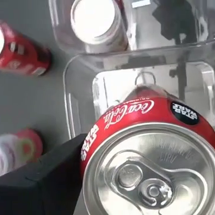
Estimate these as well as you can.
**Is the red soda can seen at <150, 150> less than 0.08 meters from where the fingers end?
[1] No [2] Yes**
2

